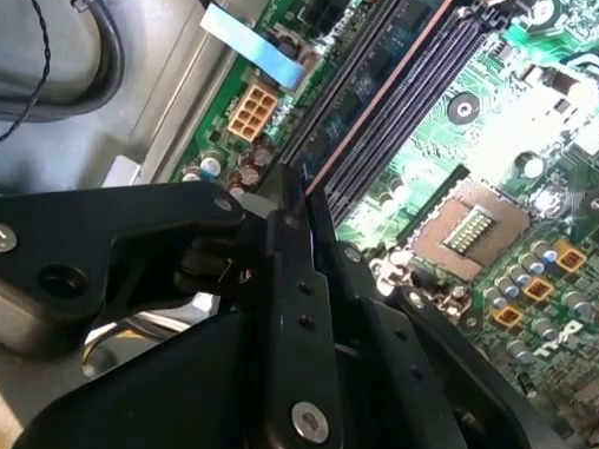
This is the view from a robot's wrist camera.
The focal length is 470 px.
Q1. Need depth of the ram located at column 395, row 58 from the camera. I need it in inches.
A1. roughly 6.2 in

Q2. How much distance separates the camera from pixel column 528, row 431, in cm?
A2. roughly 8.8 cm

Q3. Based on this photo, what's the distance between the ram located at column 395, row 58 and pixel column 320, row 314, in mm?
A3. roughly 106 mm

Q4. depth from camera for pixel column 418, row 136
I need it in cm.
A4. roughly 17.8 cm

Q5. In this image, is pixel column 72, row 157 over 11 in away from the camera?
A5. no

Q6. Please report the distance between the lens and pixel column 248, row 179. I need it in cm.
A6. roughly 16.9 cm

